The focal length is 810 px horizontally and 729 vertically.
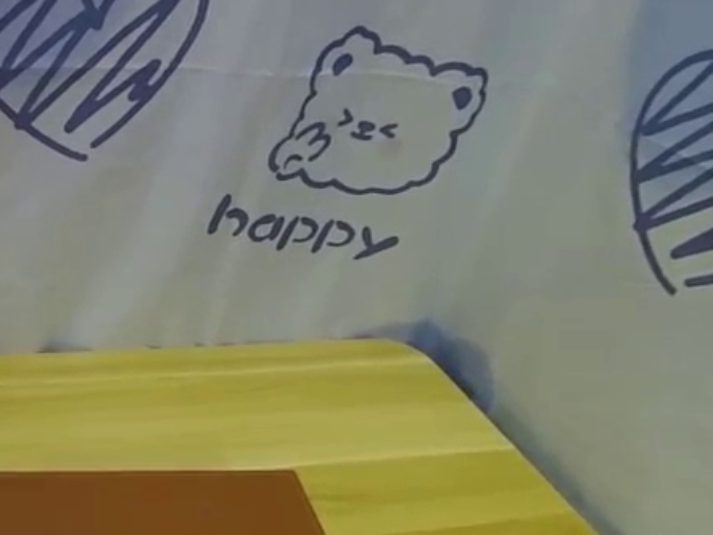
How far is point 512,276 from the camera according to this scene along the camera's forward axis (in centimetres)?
79.9

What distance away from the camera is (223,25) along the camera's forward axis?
0.61 m

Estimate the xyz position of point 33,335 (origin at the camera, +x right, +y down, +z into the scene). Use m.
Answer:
(-0.288, 0.067, 0.698)

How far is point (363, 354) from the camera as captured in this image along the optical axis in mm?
862

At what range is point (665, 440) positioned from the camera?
68.1 cm

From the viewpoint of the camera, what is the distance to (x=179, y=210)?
0.69 metres

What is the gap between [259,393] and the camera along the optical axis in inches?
28.41

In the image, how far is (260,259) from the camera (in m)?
0.77

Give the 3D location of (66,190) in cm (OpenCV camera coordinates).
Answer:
(-22.6, -7.1, 62.4)

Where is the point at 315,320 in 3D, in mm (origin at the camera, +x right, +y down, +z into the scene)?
(-41, 60, 860)

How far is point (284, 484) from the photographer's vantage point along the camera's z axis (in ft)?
1.68

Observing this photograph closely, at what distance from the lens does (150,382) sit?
687 mm
